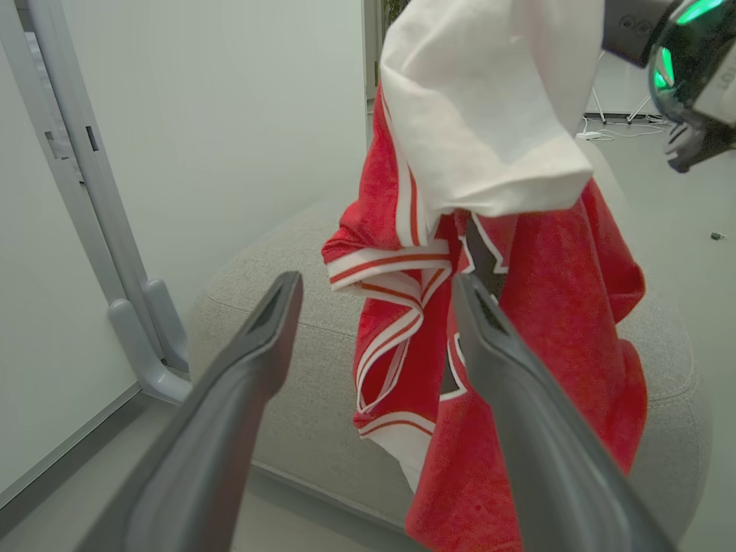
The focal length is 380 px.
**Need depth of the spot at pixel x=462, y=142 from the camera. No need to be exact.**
13 cm.

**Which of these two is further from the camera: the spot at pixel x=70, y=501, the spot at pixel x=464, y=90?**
The spot at pixel x=70, y=501.

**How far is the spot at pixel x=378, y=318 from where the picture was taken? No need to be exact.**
20 cm.

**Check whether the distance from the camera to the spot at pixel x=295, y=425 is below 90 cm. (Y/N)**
Y.

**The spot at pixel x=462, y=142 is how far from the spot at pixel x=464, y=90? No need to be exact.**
2 cm.

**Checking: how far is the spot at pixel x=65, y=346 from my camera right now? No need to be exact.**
54 cm.

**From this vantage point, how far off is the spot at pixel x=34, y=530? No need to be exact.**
51 cm.

